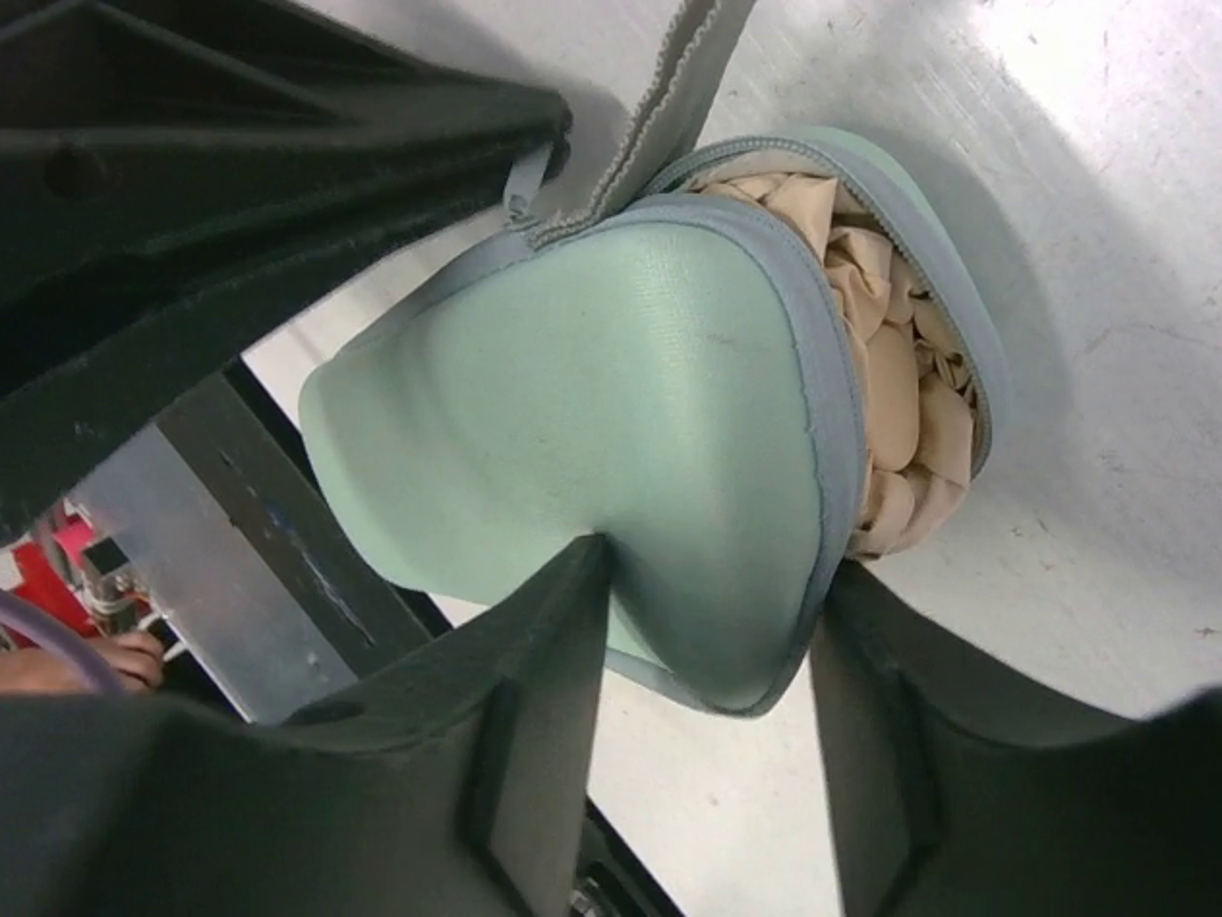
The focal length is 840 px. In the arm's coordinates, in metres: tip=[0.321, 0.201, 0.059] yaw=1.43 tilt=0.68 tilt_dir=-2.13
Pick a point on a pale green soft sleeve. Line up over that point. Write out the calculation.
Pale green soft sleeve: pixel (625, 399)
Where the gripper would land: (705, 558)
Error right in the image: about -0.007 m
Error up in the image: about 0.035 m
Image right, in the arm's axes = (cos(yaw), sin(yaw)) = (cos(1.43), sin(1.43)) = (0.140, 0.990)
Image up, in the arm's axes = (-sin(yaw), cos(yaw)) = (-0.990, 0.140)
Move = error right * image right + error up * image up = -0.007 * (0.140, 0.990) + 0.035 * (-0.990, 0.140) = (-0.036, -0.002) m
New position = tip + move = (0.321, 0.201) + (-0.036, -0.002) = (0.285, 0.199) m
Distance to move = sqrt((-0.036)^2 + (-0.002)^2) = 0.036 m
Already lined up (within 0.02 m)? 0.036 >= 0.02, so no
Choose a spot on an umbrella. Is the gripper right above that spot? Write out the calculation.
Umbrella: pixel (896, 380)
Where the gripper would land: (705, 558)
Error right in the image: about 0.024 m
Error up in the image: about 0.037 m
Image right, in the arm's axes = (cos(yaw), sin(yaw)) = (cos(1.43), sin(1.43)) = (0.140, 0.990)
Image up, in the arm's axes = (-sin(yaw), cos(yaw)) = (-0.990, 0.140)
Move = error right * image right + error up * image up = 0.024 * (0.140, 0.990) + 0.037 * (-0.990, 0.140) = (-0.033, 0.029) m
New position = tip + move = (0.321, 0.201) + (-0.033, 0.029) = (0.288, 0.230) m
Distance to move = sqrt((-0.033)^2 + 0.029^2) = 0.044 m
Lined up (within 0.02 m)? 0.044 >= 0.02, so no
